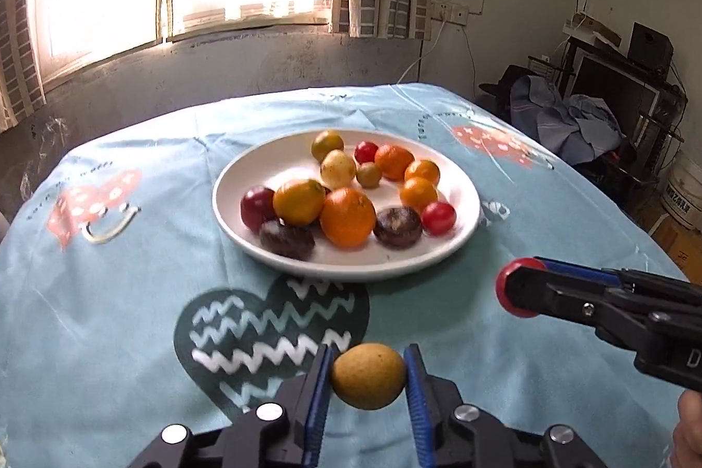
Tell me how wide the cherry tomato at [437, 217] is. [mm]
30

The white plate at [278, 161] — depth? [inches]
13.4

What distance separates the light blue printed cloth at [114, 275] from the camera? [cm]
21.7

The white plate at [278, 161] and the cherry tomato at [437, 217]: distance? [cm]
19.4

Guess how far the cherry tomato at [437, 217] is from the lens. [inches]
10.6

